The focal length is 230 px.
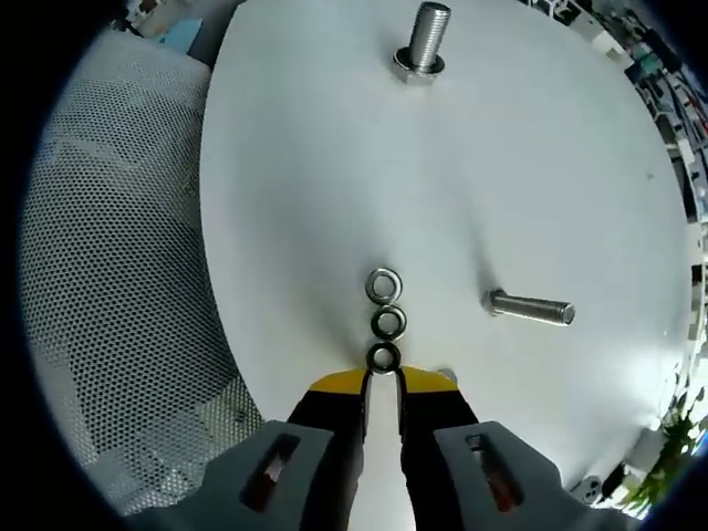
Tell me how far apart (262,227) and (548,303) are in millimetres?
143

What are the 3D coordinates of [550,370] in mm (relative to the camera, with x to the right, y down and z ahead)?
(130, 76, 123)

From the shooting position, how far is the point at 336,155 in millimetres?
121

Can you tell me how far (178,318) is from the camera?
11.5 centimetres

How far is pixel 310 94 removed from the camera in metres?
0.123

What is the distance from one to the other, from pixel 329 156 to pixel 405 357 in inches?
4.68

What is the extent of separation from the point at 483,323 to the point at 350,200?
0.101 metres

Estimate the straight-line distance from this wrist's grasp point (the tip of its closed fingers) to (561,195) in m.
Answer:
0.170

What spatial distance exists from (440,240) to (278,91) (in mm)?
152

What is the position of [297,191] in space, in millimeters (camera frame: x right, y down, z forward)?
(-42, -41, 120)

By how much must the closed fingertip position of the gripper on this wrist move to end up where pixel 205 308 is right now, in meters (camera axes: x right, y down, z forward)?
(-0.135, -0.025, 0.012)

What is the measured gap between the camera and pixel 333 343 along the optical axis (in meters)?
0.117

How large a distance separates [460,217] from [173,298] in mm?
189

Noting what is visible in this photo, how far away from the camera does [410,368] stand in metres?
0.103

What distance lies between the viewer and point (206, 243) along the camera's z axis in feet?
0.385

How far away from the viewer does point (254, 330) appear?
116mm

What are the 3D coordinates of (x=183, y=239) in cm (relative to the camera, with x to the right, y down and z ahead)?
(-13.9, -2.0, 12.9)

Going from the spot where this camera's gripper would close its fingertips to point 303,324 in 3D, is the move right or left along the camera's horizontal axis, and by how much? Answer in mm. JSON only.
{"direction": "left", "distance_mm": 48}

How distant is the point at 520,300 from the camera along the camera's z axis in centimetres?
9.4

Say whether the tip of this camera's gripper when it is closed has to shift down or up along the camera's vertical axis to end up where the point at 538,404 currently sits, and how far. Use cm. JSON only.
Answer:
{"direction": "down", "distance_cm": 4.9}

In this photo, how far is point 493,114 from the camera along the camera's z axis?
0.127 m
